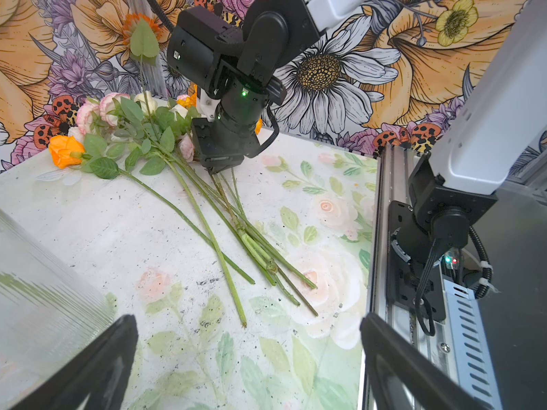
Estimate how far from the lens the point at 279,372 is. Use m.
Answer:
0.267 meters
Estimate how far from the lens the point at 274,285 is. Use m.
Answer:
0.333 meters
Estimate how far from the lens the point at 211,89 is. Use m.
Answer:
0.272 meters
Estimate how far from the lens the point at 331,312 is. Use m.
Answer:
0.320 meters
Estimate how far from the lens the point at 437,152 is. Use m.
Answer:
0.292 meters
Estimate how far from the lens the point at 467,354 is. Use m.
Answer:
0.310 meters
